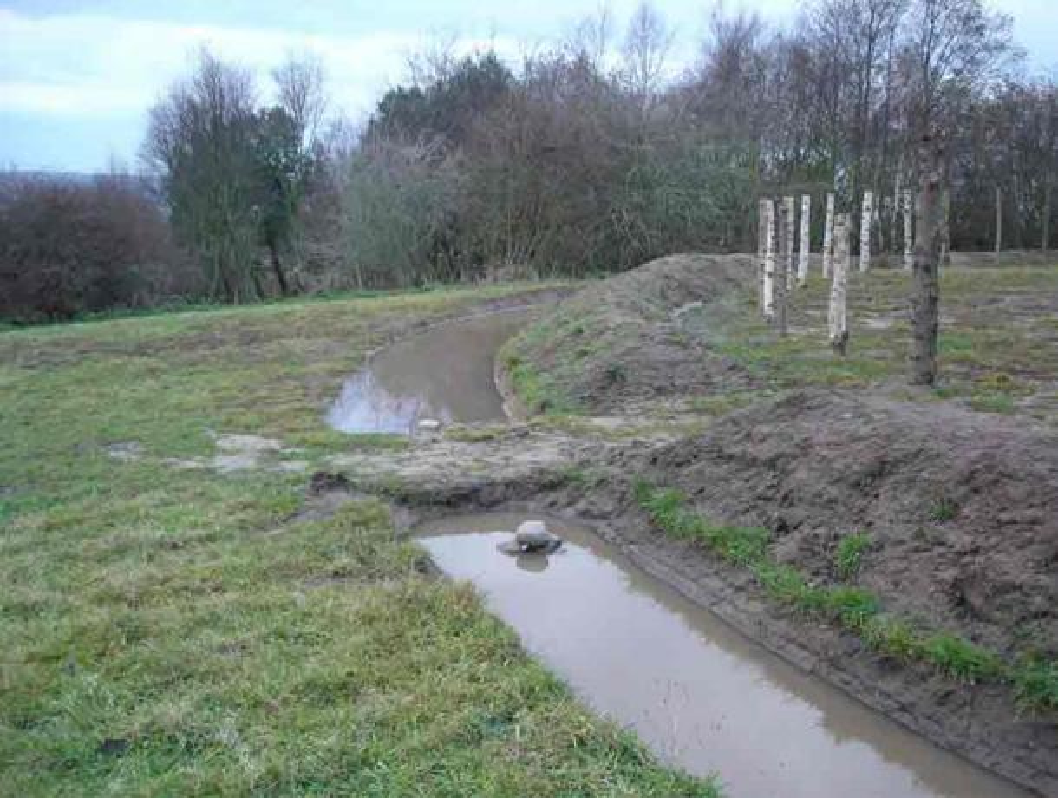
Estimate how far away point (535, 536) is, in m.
7.09
